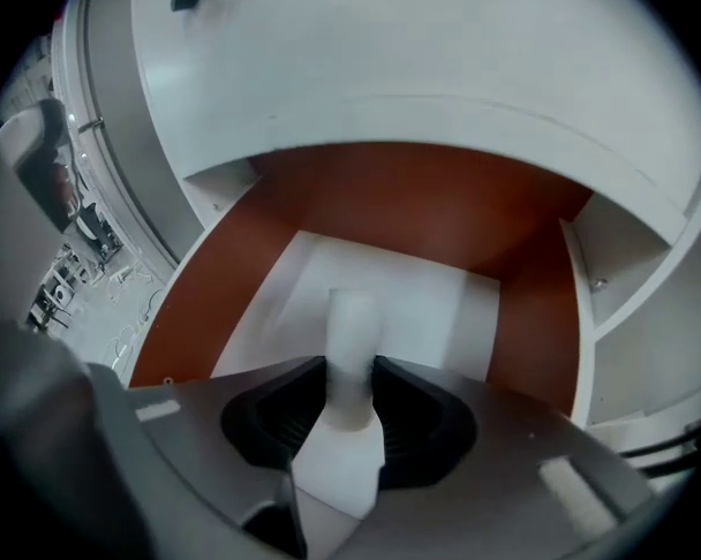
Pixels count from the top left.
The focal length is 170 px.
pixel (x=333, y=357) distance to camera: 10.0 centimetres
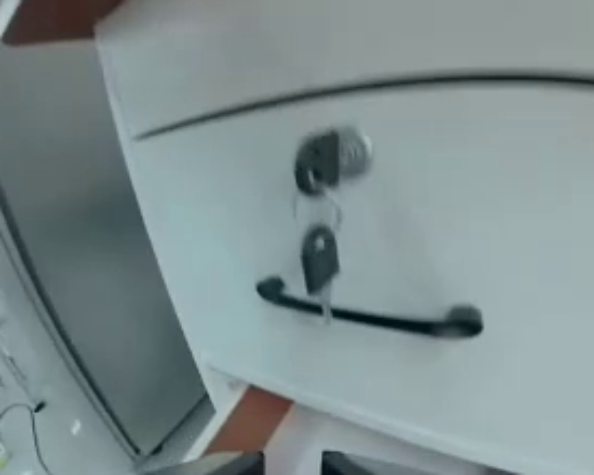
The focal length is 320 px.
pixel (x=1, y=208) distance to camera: 39.9 centimetres
